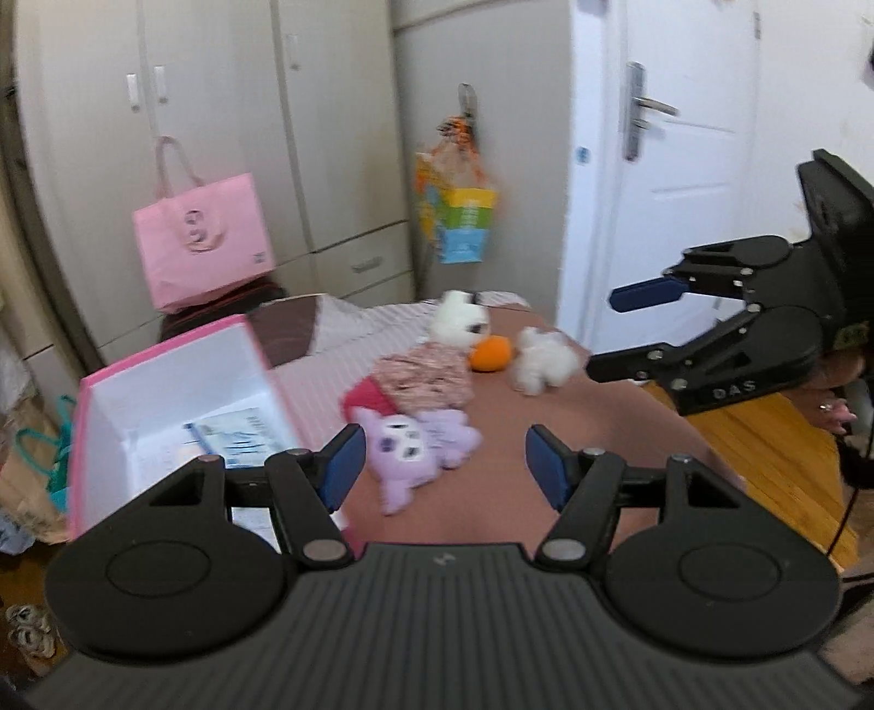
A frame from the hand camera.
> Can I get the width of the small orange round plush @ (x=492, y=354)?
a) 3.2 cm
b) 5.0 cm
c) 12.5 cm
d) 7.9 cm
b
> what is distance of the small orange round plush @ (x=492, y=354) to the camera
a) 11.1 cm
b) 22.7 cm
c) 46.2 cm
c
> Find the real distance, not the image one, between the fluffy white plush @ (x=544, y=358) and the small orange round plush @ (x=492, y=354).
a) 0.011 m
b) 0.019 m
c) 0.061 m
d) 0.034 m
c
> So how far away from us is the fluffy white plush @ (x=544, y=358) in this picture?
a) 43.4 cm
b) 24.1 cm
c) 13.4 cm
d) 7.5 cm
a
